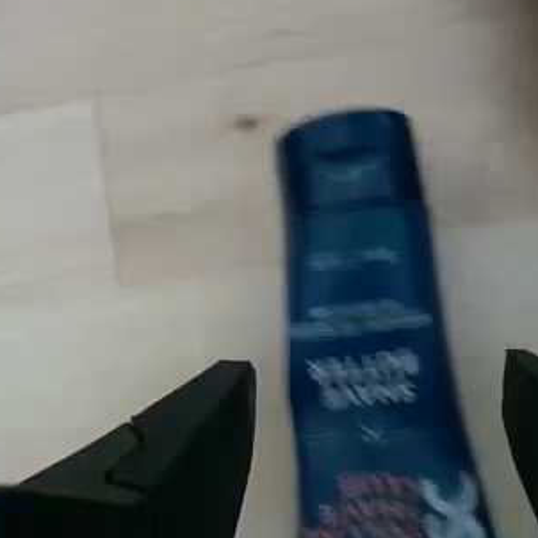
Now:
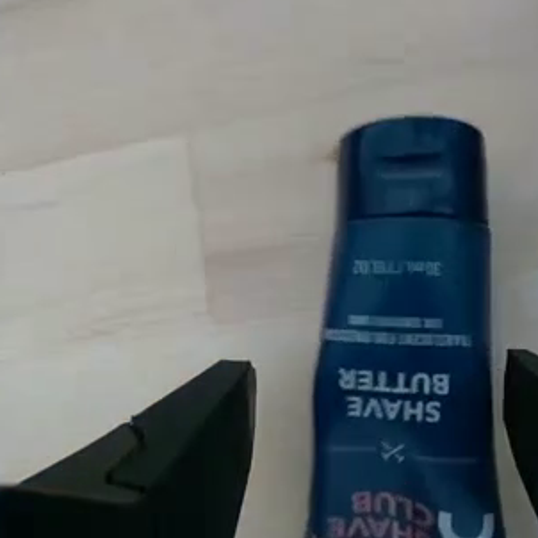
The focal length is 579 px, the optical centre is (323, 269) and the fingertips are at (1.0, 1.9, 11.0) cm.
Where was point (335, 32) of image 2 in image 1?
[239, 6]
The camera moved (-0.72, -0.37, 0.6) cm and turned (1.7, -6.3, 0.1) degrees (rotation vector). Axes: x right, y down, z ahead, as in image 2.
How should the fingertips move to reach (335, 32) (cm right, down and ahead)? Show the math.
In image 1: (239, 6)
Lens distortion: small
Corrected for the turn = (239, 6) rotated by (-1.7, 6.3, -0.1) degrees = (303, 29)
Shift in x = 303 - 335 = -32 px
Pixels from centre = 303 - 323 = -20 px
Depth = (focal length * move right - pixels from centre * move ahead) / shift = (579 * (-0.72) - (-20) * 0.6) / (-32) = (-416.88 - (-12)) / (-32) = -404.88 / (-32) = 12.7 cm
Right of the camera = (x - centre x) * depth / focal length = (335 - 323) * 12.7 / 579 = 0.3 cm
Down from the camera = (y - centre y) * depth / focal length = (32 - 269) * 12.7 / 579 = -5.2 cm
From the fingertips = (right, down, depth) - fingertips = (0.3, -5.2, 12.7) - (1.0, 1.9, 11.0) = (-0.7, -7.1, 1.7) cm
Between the fingers? no
